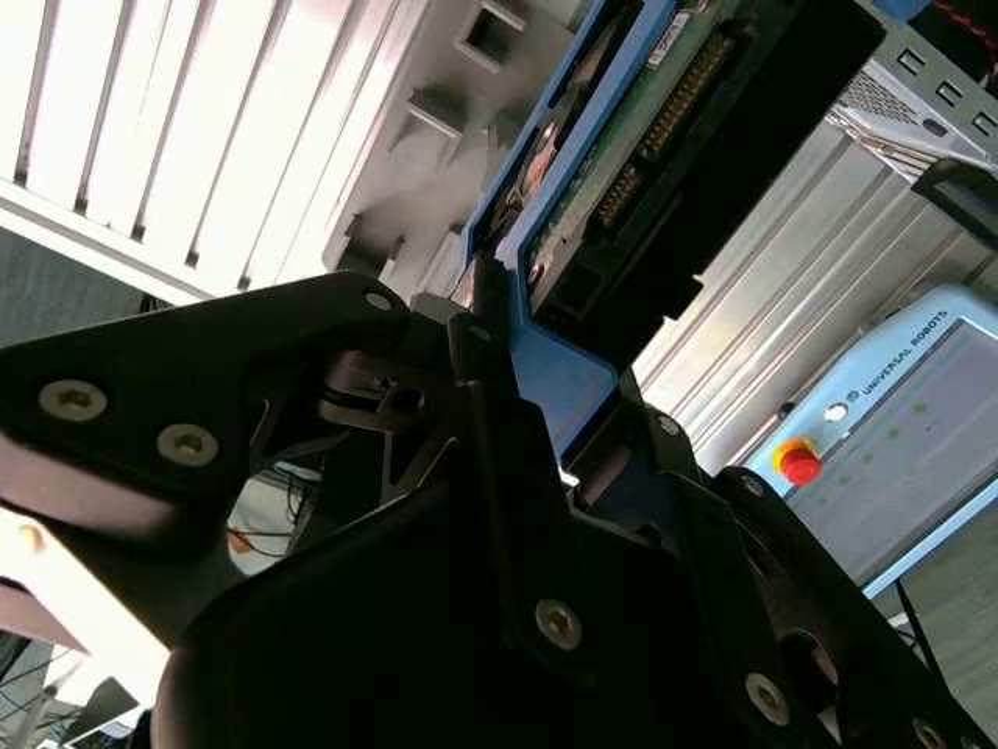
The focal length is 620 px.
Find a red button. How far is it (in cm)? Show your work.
Position in the image: (802, 467)
Opposite edges: (787, 452), (814, 480)
Span in the image = sqrt((814 - 787)^2 + (480 - 452)^2) = 39 px
Actual span ≈ 3.1 cm
Depth = focal length * actual span / span in the image = 620 * 3.1 / 39 = 49.3 cm
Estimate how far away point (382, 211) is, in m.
0.427
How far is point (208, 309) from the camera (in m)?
0.092
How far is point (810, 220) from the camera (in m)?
0.439
